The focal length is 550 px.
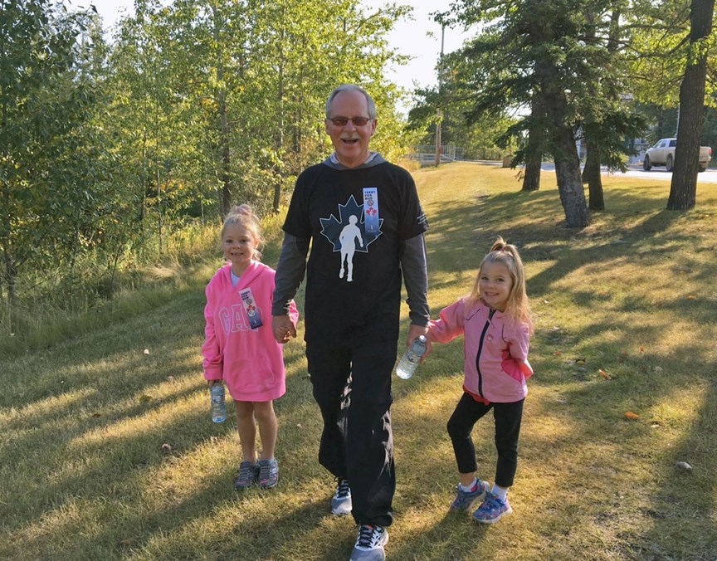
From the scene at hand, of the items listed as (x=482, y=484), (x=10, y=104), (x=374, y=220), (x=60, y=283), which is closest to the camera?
(x=374, y=220)

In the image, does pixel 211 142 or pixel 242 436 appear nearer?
pixel 242 436

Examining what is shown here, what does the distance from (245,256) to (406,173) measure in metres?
1.13

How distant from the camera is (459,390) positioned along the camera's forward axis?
15.6 feet

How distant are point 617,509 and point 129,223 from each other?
28.9 ft

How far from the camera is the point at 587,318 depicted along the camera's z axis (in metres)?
6.58

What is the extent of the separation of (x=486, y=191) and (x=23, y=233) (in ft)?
63.3

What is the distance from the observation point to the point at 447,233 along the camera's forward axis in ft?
47.2

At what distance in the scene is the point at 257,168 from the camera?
45.8 ft

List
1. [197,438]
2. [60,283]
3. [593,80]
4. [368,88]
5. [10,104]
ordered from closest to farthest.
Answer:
[197,438], [10,104], [60,283], [593,80], [368,88]

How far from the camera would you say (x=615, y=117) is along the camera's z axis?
37.3 feet

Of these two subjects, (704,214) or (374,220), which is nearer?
(374,220)

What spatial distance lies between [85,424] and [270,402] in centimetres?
196

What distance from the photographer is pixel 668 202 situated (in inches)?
505

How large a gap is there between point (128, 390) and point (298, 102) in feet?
34.1

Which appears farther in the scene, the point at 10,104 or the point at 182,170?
the point at 182,170

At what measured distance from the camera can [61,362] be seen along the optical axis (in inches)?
242

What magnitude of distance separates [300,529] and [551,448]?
1814 mm

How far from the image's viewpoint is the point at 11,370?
6043mm

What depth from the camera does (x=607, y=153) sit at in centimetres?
1172

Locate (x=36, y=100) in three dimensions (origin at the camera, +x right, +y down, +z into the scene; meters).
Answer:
(-4.33, -2.41, 7.37)

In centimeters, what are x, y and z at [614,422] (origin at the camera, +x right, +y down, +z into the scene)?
(189, 105, 405)

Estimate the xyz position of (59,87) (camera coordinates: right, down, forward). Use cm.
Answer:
(-434, -280, 796)
